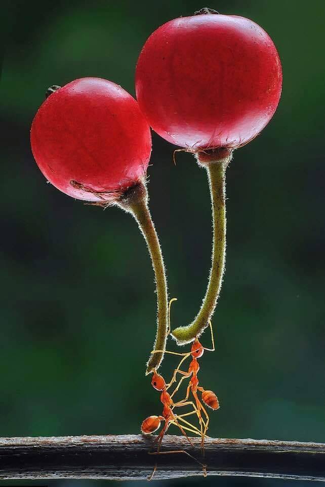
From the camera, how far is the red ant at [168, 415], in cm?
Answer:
9.2 centimetres
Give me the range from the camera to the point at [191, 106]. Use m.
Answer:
0.084 metres
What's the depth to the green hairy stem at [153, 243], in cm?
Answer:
8.8 centimetres
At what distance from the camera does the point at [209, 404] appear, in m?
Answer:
0.093 metres
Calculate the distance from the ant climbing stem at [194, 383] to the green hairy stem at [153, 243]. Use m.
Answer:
0.016 metres
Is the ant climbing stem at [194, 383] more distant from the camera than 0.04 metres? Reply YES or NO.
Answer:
YES
